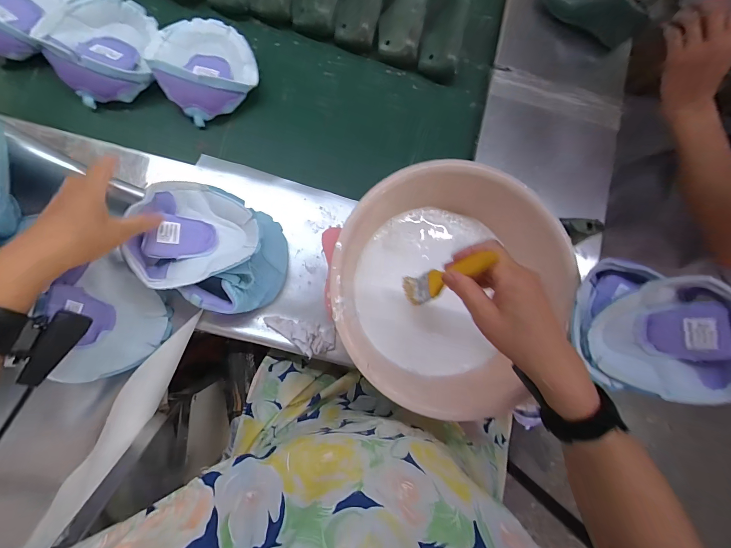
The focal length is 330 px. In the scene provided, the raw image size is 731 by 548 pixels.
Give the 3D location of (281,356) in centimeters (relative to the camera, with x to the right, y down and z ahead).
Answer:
(-13.4, 13.1, 52.2)

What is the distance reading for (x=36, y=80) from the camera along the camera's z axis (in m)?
0.525

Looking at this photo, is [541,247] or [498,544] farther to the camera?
[541,247]

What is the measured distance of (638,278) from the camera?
373mm

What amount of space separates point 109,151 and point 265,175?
0.237 metres

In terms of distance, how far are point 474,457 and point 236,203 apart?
0.499 metres

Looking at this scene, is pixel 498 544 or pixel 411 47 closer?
pixel 498 544

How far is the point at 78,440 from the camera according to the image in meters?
0.433

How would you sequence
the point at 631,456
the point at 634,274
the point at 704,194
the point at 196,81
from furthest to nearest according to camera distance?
the point at 704,194 → the point at 196,81 → the point at 634,274 → the point at 631,456

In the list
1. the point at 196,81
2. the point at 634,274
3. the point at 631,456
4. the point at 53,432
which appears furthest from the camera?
the point at 196,81

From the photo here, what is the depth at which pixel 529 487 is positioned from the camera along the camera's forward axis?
996 mm

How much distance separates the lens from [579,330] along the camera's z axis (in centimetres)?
39.6

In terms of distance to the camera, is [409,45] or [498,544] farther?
[409,45]

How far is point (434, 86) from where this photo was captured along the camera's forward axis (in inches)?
23.57

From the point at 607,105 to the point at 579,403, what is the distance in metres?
0.583

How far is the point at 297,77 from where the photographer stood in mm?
564

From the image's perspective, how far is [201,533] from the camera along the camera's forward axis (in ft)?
0.610

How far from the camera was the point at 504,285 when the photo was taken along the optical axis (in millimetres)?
296

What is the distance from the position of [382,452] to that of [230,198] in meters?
0.364

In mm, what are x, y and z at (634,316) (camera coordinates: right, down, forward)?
(321, 51, 391)

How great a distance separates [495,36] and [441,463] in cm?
70.7

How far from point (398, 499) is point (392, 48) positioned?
0.648m

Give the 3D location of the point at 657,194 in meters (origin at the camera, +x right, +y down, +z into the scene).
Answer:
(0.673, -0.184, 0.754)
